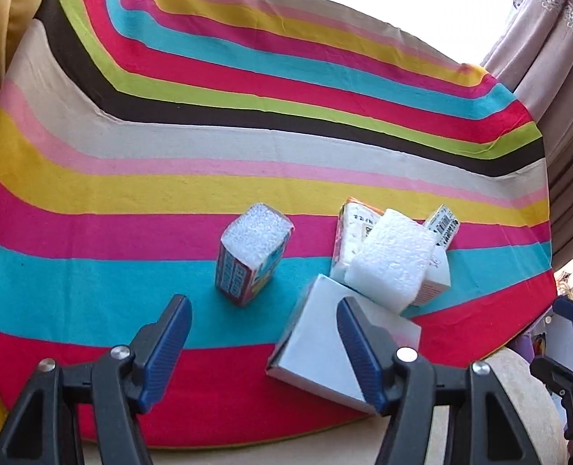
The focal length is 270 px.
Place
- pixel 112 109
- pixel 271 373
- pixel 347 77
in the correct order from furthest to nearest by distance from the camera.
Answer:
pixel 347 77
pixel 112 109
pixel 271 373

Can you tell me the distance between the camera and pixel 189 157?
0.24 metres

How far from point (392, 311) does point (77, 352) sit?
203mm

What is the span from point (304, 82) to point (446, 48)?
47.3cm

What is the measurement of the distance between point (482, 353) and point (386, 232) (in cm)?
18.8

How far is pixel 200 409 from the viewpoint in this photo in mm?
131

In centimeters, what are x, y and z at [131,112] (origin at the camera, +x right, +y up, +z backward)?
(-16.9, 13.4, -24.7)

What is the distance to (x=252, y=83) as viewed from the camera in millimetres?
354

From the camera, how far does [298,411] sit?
0.15 metres

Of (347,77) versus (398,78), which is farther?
(398,78)

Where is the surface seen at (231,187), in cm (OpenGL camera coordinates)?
(-4.8, 4.0, -23.5)

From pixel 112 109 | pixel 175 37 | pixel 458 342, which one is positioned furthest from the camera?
pixel 175 37

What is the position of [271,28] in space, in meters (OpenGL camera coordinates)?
(-0.019, 0.358, -0.383)

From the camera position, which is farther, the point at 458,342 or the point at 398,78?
the point at 398,78

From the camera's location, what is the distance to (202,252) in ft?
0.63

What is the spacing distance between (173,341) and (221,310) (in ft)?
0.27

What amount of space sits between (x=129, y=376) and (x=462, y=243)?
352 millimetres

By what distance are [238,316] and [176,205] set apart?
0.10 meters

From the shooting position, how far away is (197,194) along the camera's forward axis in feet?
0.72

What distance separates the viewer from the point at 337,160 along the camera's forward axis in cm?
30.3

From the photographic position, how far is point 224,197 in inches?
8.88

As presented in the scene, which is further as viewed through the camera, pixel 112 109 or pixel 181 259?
pixel 112 109

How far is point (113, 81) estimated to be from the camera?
0.23 metres
